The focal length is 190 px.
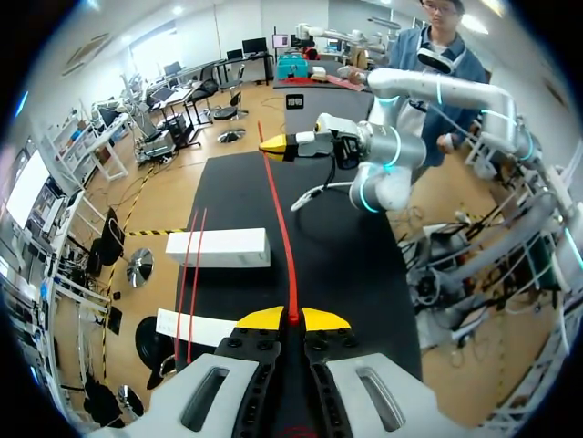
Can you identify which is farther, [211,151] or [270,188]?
[211,151]

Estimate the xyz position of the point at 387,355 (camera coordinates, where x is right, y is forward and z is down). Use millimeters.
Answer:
(240, 379, 339)

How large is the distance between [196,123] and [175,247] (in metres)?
3.019

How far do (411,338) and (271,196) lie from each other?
0.638 m

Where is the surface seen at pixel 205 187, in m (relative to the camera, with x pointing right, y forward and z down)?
(-0.358, 0.697, -0.151)

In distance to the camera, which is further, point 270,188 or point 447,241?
point 447,241

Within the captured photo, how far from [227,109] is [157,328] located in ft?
7.810

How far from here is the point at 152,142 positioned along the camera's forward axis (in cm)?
185.2

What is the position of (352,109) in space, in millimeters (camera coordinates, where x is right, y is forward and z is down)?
(520, 1498, -1077)

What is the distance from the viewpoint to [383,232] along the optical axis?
0.586m

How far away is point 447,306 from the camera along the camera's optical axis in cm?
84.3

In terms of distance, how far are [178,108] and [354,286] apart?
451.1cm

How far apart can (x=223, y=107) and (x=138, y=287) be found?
10.308 feet

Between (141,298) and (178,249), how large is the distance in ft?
4.407

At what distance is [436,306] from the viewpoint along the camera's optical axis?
0.905 meters

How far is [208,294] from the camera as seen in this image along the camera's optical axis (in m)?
0.480

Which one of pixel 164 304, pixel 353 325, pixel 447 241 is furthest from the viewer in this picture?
pixel 164 304

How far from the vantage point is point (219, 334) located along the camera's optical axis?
1.083 feet

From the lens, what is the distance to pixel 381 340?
1.338 feet

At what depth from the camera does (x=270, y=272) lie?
1.707ft

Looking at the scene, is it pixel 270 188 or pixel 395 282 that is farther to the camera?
pixel 270 188

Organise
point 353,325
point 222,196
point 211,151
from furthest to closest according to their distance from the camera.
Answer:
point 211,151
point 222,196
point 353,325

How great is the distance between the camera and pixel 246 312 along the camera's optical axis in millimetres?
458
